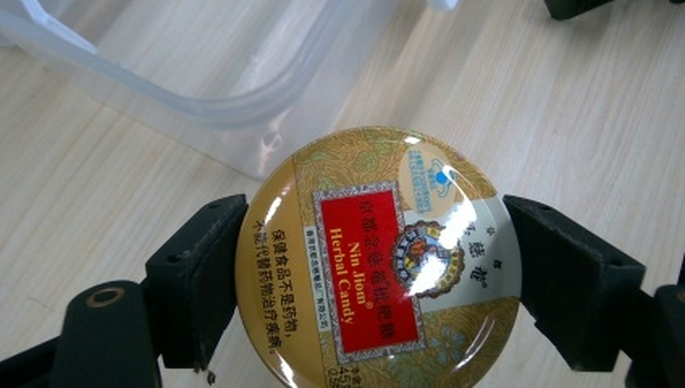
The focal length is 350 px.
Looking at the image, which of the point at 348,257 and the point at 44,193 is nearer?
the point at 348,257

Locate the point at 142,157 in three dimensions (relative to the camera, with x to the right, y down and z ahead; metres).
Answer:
(-0.128, -0.023, 0.223)

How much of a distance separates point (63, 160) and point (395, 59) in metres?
0.23

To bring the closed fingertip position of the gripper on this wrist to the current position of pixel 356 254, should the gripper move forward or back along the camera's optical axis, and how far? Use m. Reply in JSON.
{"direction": "back", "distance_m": 0.035}

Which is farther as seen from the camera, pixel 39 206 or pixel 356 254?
pixel 39 206

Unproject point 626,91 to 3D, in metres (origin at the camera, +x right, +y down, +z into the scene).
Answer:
(0.193, -0.070, 0.236)

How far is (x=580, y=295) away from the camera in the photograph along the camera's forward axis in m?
0.07

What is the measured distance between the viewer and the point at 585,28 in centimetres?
24.9

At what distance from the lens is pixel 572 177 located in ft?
0.73

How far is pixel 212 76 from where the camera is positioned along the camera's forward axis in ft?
0.78

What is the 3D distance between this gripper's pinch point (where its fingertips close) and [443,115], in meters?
0.14

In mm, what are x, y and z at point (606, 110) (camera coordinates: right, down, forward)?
(177, -56, 233)

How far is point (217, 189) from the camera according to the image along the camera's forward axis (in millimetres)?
218

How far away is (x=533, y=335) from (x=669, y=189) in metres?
0.13

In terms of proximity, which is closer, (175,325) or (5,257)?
(175,325)

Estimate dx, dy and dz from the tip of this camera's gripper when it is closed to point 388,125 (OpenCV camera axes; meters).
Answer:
(0.020, -0.053, 0.117)

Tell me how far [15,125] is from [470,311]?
0.29 meters

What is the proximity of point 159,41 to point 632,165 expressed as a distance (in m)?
0.33

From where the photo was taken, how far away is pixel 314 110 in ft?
0.76

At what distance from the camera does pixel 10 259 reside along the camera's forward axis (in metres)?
0.21

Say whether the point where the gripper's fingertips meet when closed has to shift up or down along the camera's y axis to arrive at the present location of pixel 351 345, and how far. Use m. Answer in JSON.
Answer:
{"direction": "down", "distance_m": 0.025}

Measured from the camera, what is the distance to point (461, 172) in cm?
8.2

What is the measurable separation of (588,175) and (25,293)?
34.9 centimetres

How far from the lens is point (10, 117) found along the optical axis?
229mm

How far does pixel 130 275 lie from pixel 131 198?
47 millimetres
